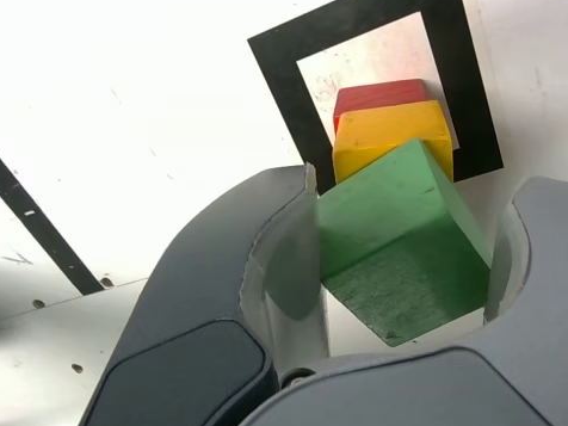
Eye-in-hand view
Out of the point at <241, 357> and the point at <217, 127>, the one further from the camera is the point at <217, 127>.
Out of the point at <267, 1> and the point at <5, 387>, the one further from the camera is the point at <5, 387>.
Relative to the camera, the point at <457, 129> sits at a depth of 22.7 cm.
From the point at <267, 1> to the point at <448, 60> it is 8.7 cm.
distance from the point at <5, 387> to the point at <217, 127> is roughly 32.3 cm
